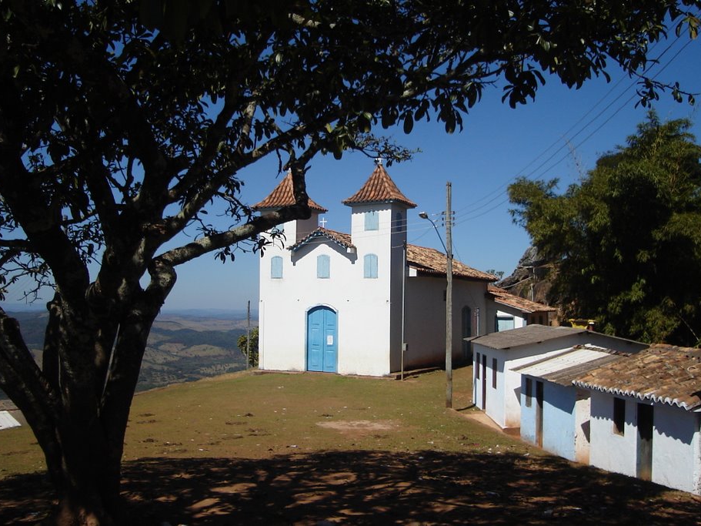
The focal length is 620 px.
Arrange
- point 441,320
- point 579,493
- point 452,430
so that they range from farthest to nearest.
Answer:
point 441,320
point 452,430
point 579,493

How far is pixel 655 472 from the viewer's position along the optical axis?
34.3 feet

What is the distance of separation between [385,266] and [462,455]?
1398cm

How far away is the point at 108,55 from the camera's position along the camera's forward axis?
6.87 metres

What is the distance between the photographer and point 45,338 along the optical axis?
20.1ft

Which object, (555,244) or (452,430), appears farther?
(555,244)

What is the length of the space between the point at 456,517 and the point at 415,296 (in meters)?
20.3

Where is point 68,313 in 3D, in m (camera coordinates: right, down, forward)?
(-2.40, 0.43, 5.24)

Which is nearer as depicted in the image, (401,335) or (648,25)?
(648,25)

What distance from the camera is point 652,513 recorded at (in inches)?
282

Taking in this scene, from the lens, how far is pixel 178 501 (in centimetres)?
698

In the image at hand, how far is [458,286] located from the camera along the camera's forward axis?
30.8m

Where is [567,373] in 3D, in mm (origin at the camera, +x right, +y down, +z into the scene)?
(4602, 2335, 13082)

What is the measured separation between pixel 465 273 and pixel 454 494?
23533mm

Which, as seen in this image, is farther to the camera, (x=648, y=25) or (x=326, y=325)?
(x=326, y=325)

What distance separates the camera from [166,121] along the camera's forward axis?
27.3 feet

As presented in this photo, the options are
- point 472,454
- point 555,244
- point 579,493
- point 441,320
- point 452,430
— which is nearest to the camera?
point 579,493

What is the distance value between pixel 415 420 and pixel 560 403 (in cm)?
428

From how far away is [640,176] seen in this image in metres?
18.9

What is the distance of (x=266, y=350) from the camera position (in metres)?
27.0

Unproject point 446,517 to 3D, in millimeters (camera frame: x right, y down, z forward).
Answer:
(1025, 2706, 6567)

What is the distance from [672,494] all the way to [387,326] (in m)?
16.6

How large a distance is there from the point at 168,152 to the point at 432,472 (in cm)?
616
